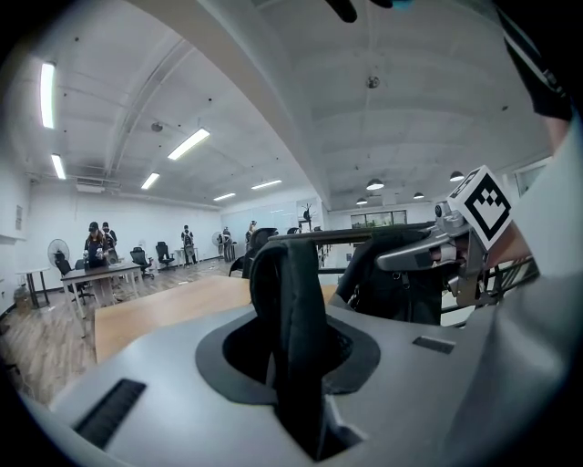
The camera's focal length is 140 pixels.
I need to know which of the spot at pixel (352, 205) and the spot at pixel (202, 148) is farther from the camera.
Looks like the spot at pixel (352, 205).
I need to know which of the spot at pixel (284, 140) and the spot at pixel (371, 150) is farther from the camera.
Looks like the spot at pixel (371, 150).
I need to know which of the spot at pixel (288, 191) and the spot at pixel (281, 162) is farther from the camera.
Looks like the spot at pixel (288, 191).
